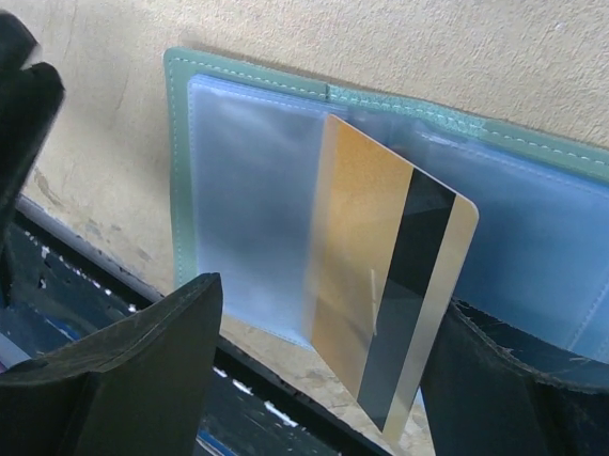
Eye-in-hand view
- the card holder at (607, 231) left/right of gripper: right
